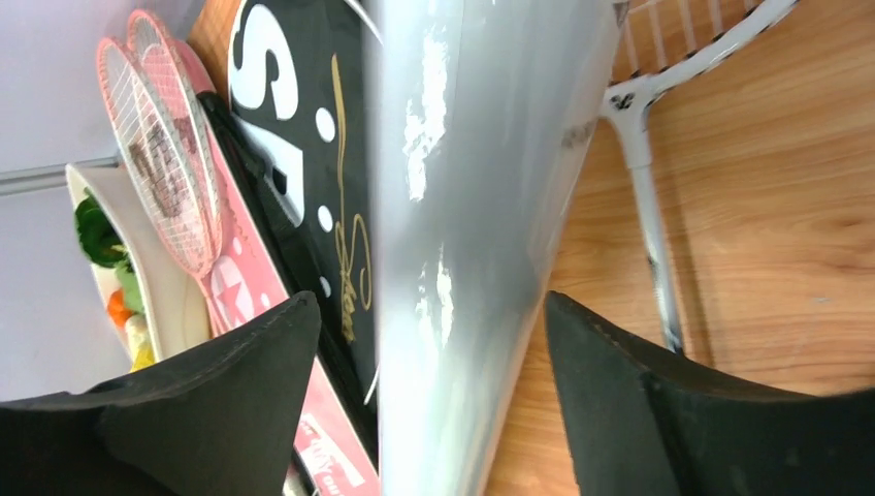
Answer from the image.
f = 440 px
> For alignment with the pink racket @ (165, 162), what lateral step should the arm take?
26.0 cm to the left.
> How far must the end effector move forward until its tips are level with the pink racket @ (165, 162)?
Approx. 25.8 cm.
